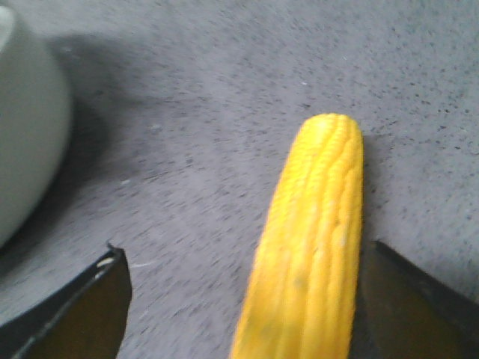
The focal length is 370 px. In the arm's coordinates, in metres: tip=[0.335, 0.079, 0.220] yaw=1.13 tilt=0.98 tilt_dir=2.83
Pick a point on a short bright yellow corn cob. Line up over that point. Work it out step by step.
Short bright yellow corn cob: pixel (307, 247)
Where the gripper would land: (269, 313)
Error right in the image ≈ 0.020 m
Error up in the image ≈ 0.028 m
Image right, in the arm's axes = (cos(yaw), sin(yaw)) = (cos(1.13), sin(1.13)) = (0.427, 0.904)
Image up, in the arm's axes = (-sin(yaw), cos(yaw)) = (-0.904, 0.427)
Move = error right × image right + error up × image up = 0.020 × (0.427, 0.904) + 0.028 × (-0.904, 0.427) = (-0.017, 0.030) m
Target = tip + move = (0.335, 0.079) + (-0.017, 0.030) = (0.318, 0.109) m
Distance to move = √((-0.017)² + 0.030²) = 0.034 m
Lined up before the move (within 0.02 m)? 0.034 ≥ 0.02, so no
